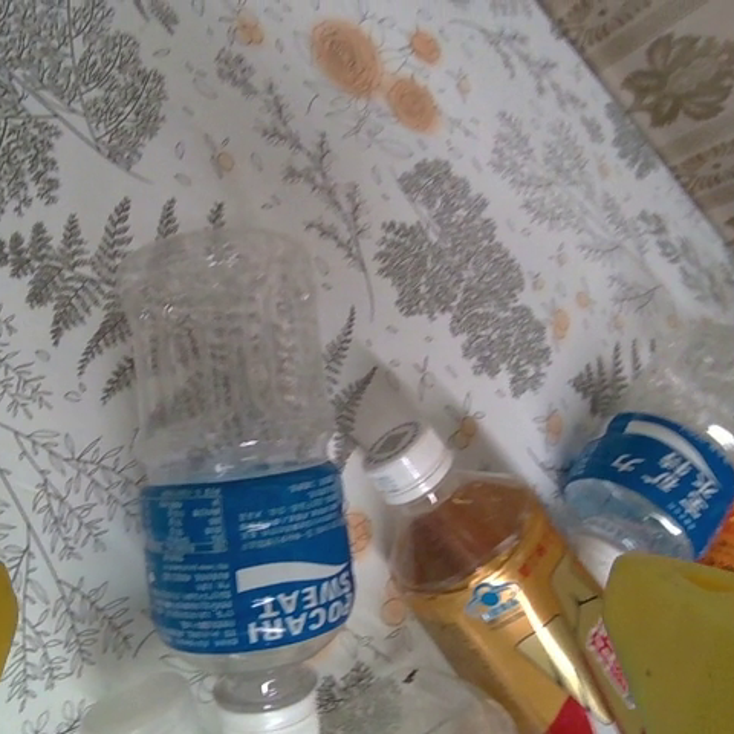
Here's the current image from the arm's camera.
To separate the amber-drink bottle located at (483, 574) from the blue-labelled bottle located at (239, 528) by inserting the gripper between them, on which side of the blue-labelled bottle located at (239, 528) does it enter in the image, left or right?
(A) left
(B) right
B

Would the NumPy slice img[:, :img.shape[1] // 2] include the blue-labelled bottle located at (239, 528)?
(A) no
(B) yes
B

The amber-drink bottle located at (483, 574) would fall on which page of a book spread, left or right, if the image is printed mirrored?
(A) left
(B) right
A

